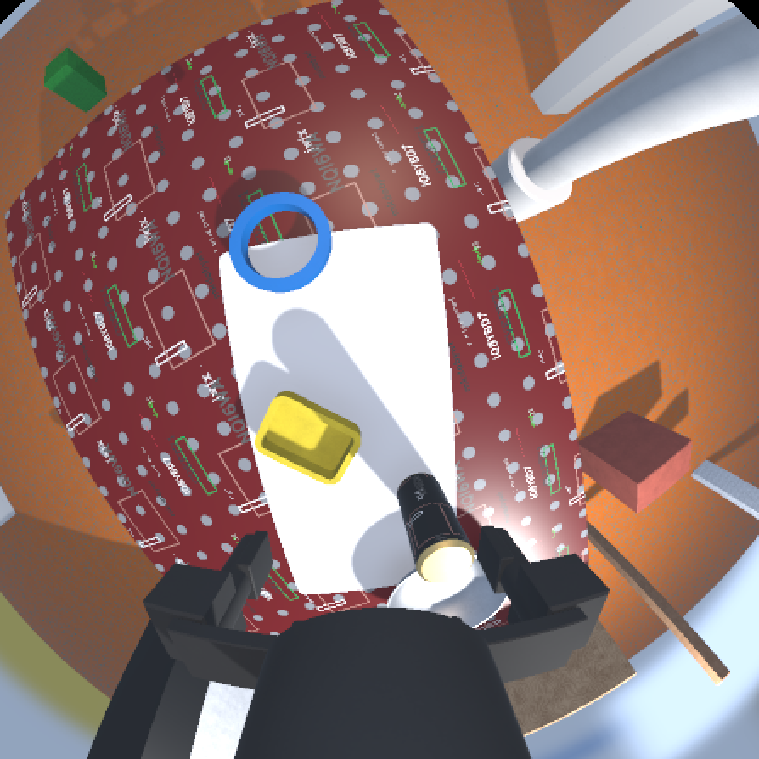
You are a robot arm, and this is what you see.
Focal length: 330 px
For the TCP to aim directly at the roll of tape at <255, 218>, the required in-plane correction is 11.6 cm to the left and 21.9 cm up.
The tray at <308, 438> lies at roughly 35.7 cm from the camera.
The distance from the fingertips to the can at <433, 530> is 16.1 cm.
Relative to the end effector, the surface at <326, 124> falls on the left.
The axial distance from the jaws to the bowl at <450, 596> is 27.3 cm.
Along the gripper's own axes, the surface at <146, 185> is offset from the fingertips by 26.5 cm to the left, 29.1 cm up and 18.6 cm forward.
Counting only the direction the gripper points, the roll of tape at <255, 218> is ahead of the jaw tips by 18.7 cm.
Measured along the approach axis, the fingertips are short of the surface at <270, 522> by 24.4 cm.
